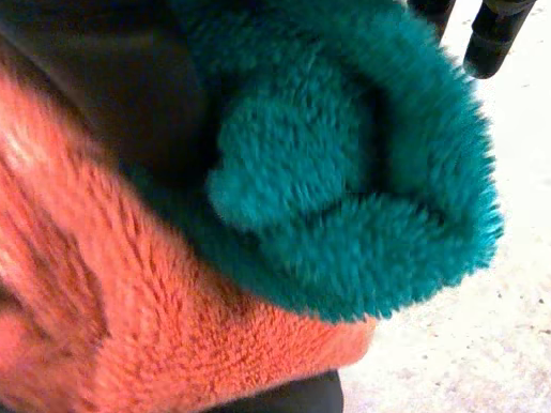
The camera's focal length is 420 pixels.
Compute the norm of the vector from the spot at [440, 373] to the spot at [441, 355]. Report lengths in m. Return JSON.
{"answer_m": 0.024}
Estimate the distance from the camera to the spot at [536, 375]. Report lengths in m. Return JSON.
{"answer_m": 0.515}
The spot at [441, 355] closer than 0.8 meters to the lens? Return JSON.
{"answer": true}
